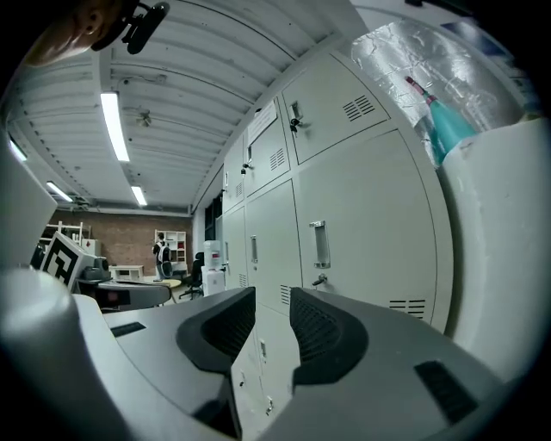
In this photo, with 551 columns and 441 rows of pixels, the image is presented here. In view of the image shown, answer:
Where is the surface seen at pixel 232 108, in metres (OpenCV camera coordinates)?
(-0.518, -1.517, 1.359)

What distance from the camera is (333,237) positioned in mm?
275

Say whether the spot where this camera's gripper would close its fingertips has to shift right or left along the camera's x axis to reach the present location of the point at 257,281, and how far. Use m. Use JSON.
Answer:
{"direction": "left", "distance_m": 0.049}

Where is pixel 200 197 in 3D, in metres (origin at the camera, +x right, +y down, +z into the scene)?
(-2.106, -0.769, 3.513)

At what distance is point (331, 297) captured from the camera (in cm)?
8.2

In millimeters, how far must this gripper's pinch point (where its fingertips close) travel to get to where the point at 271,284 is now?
351

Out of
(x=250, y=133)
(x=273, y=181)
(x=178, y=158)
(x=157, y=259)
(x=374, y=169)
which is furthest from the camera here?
(x=157, y=259)

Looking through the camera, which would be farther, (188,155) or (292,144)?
(188,155)

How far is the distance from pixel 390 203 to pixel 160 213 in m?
5.43

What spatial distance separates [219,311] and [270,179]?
0.45 meters

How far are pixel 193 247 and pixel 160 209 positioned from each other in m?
1.80

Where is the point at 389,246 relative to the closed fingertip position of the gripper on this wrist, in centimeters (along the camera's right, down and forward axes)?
(21.8, -1.2, 8.1)

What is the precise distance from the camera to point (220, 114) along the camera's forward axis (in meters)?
1.40

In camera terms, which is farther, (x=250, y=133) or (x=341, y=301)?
(x=250, y=133)

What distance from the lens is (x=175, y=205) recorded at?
164.69 inches

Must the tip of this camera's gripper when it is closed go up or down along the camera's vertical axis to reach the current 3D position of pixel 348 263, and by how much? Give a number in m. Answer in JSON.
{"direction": "down", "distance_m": 0.030}

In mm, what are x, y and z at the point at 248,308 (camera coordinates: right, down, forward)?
(-19, 68, 93)

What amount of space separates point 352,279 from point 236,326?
252mm

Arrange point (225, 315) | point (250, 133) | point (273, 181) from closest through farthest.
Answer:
point (225, 315), point (273, 181), point (250, 133)

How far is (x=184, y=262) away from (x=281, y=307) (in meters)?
4.86

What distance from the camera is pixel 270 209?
447 mm

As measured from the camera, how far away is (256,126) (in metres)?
0.57

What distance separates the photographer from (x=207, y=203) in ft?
12.75

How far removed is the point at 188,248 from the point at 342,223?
16.684 feet

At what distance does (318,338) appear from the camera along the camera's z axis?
6.4 cm

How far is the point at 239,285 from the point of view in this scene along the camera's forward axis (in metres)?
0.60
